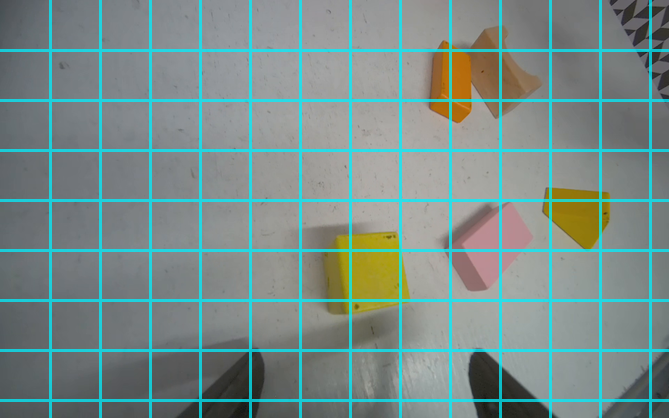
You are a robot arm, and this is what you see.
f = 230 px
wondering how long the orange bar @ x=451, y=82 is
0.061 m.
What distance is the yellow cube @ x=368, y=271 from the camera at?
0.096 m.
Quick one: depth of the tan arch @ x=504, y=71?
0.189 m.
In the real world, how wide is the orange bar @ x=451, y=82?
0.031 m.
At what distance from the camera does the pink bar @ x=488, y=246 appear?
0.142 m.
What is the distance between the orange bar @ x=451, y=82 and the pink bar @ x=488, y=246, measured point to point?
0.118 m.
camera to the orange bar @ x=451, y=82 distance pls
0.175 m.
